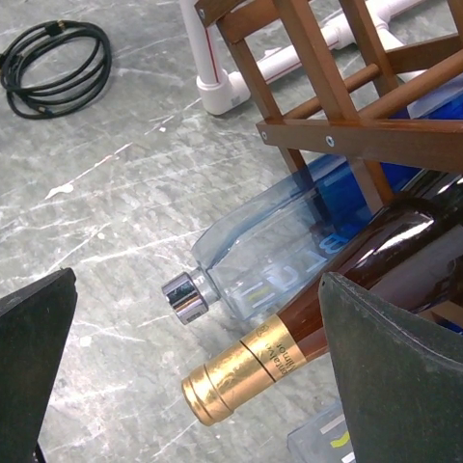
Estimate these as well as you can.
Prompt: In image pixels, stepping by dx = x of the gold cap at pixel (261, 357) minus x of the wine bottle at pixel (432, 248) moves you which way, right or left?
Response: Left.

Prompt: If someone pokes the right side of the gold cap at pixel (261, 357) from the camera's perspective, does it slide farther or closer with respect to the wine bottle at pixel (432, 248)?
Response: Farther.

